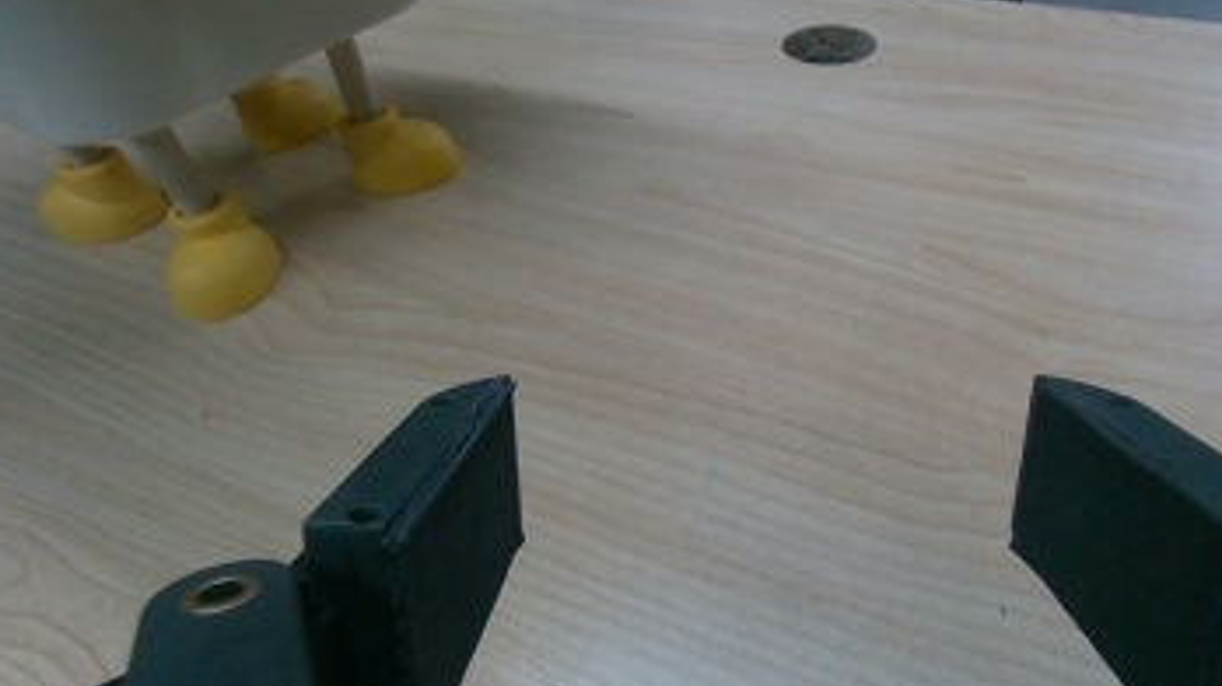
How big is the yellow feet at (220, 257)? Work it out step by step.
Actual span ~ 3.5 cm
Endpoints: (206, 215), (238, 311)
Apparent span = sqrt((238 - 206)**2 + (311 - 215)**2) = 101 px
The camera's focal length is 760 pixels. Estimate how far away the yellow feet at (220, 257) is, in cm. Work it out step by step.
Distance = focal length * actual span / apparent span = 760 * 3.5 / 101 = 26.3 cm
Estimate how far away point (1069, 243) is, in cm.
27.4
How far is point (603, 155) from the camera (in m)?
0.335
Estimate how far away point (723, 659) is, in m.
0.176
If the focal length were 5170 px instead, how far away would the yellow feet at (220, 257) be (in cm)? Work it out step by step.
Distance = focal length * actual span / apparent span = 5170 * 3.5 / 101 = 179.2 cm
